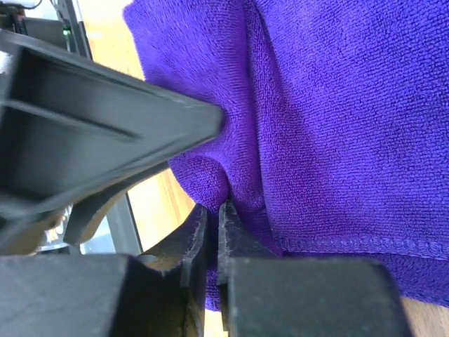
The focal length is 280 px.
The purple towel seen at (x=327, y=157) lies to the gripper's right.
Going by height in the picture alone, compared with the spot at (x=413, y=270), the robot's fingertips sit higher.
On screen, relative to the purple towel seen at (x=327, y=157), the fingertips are lower.
